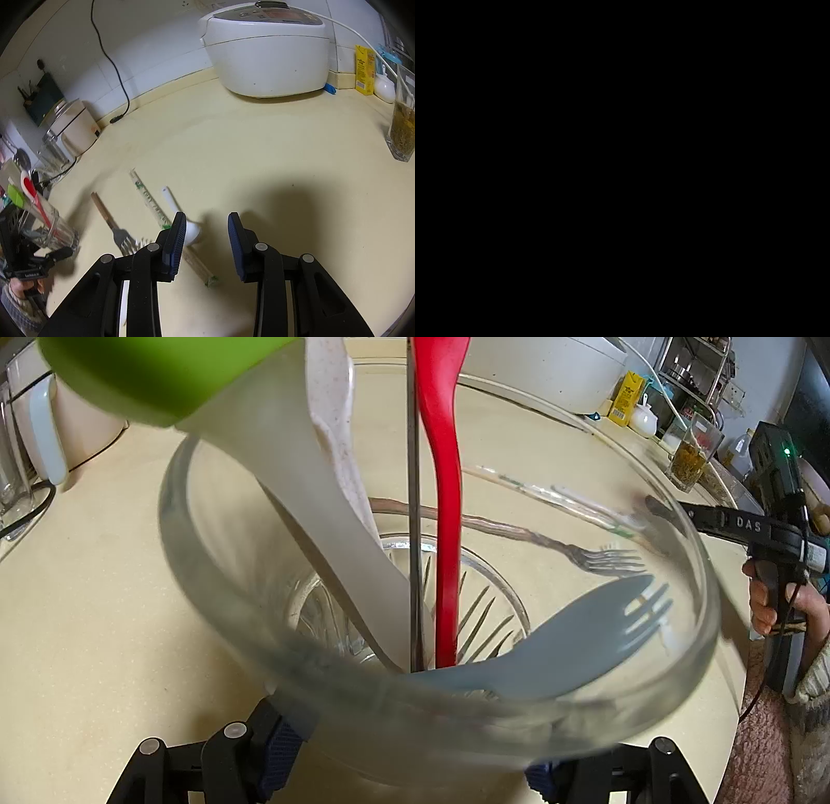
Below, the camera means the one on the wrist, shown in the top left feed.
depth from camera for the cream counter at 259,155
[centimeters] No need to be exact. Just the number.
19

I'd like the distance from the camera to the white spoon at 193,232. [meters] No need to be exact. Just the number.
0.15

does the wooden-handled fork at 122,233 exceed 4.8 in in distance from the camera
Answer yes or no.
yes

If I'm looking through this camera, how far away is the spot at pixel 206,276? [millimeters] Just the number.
120

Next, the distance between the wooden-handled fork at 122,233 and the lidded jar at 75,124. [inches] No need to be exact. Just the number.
19

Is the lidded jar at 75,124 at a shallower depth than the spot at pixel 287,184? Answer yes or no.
no

